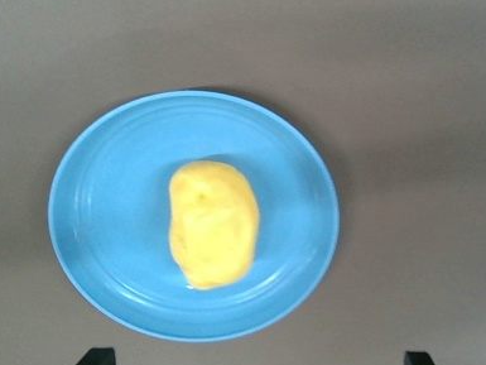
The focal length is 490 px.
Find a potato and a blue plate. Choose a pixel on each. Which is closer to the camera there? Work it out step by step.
Potato: at (213, 203), depth ~ 31.3 cm
Blue plate: at (110, 203), depth ~ 34.7 cm
Compare the depths: 31.3 < 34.7
Closer to the camera: potato
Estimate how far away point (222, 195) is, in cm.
31.6
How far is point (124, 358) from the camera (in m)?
0.41
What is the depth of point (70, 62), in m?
0.31
